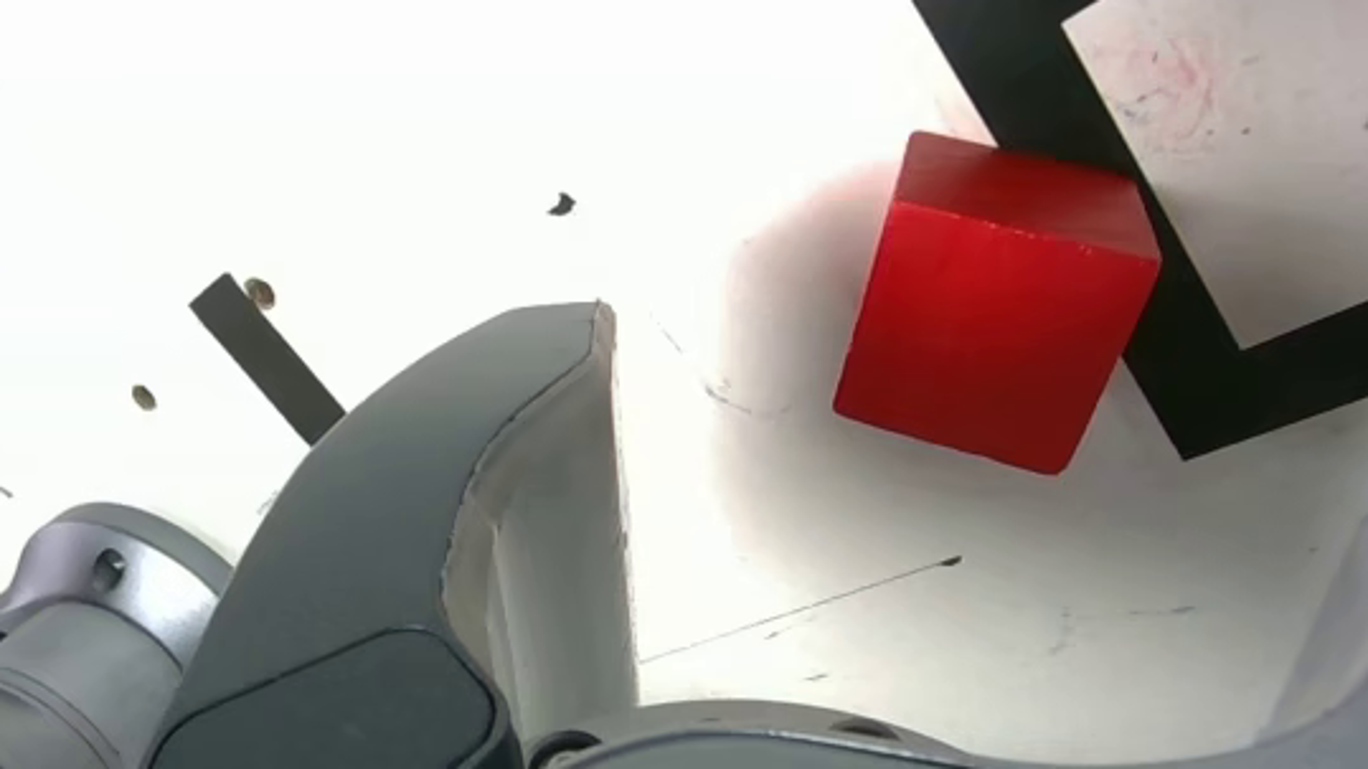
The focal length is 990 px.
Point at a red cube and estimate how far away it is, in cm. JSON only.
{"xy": [1019, 262], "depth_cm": 14.8}
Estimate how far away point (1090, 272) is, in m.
0.145
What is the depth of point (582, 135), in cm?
20.5
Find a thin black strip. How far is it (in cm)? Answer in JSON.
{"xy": [229, 313], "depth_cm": 26.3}
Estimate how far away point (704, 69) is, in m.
0.190
